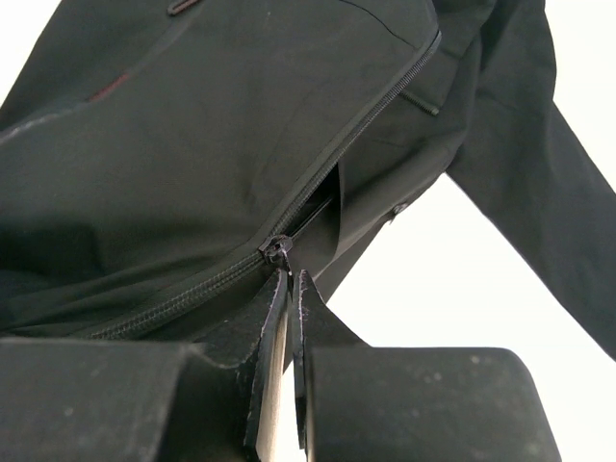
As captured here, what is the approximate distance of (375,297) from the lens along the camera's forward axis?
1.135 ft

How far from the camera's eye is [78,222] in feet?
0.784

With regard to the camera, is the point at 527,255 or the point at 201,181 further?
the point at 527,255

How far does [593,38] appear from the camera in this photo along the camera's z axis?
18.90 inches

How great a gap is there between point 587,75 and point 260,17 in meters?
0.436

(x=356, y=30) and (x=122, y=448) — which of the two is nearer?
(x=122, y=448)

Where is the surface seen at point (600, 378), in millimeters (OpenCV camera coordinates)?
(329, 160, 420)

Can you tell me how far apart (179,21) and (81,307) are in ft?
0.710

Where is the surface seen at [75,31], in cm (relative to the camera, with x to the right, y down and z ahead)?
(-17.9, -15.8, 28.6)

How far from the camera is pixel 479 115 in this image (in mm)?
382

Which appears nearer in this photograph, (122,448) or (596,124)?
(122,448)

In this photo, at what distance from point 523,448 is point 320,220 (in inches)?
10.49

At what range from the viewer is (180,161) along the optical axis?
252mm

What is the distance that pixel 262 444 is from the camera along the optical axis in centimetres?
7.2

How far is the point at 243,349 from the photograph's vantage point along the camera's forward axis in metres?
0.074

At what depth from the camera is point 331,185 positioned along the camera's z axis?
0.302m

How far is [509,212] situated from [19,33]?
0.465 metres

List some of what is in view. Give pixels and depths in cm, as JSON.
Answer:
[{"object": "zipper slider", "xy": [277, 250], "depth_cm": 17.6}]
